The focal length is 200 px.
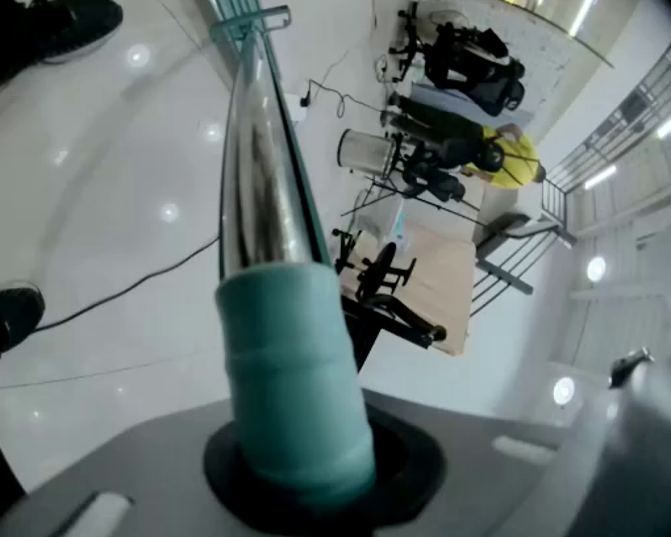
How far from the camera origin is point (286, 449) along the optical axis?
35 millimetres

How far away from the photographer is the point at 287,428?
0.120 feet

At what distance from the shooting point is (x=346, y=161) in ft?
3.475

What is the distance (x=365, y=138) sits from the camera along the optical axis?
0.969 m
